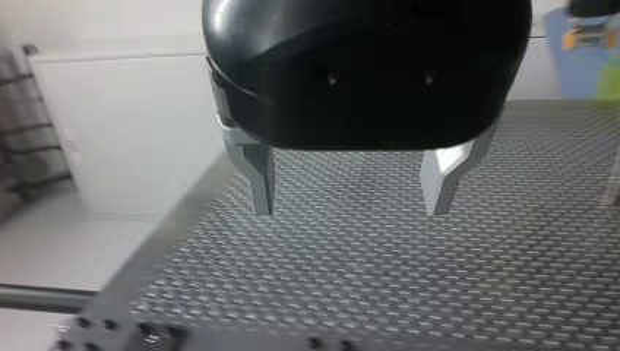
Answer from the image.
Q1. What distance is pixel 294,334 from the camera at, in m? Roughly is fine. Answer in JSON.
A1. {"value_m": 0.42}

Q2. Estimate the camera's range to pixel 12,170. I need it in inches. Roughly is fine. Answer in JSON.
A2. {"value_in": 87}

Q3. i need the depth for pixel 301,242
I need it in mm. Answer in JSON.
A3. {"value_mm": 551}

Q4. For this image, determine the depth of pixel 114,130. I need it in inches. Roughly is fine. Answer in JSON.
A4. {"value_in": 68}

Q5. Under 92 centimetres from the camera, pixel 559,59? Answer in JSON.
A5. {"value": false}

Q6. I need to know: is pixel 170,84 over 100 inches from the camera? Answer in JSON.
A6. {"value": false}

